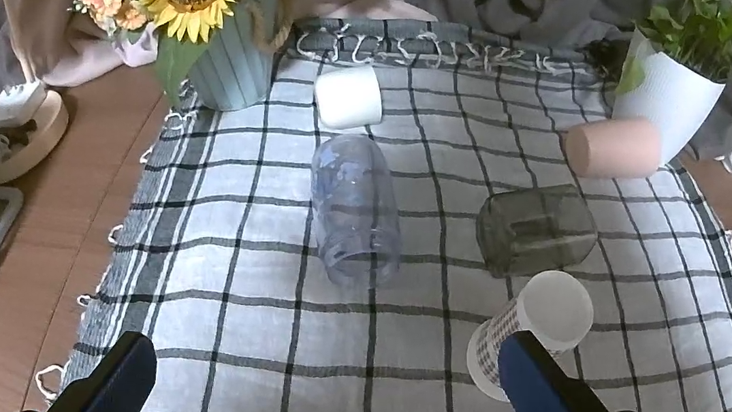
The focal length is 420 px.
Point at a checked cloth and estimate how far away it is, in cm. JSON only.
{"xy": [297, 407], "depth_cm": 28.2}
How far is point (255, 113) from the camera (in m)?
0.495
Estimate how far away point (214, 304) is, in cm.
33.5
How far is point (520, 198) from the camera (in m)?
0.333
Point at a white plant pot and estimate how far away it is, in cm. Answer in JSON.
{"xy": [665, 94], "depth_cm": 35.7}
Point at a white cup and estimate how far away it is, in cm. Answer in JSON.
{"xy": [348, 97], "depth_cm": 43.2}
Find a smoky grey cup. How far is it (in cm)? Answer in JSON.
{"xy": [536, 230], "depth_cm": 31.8}
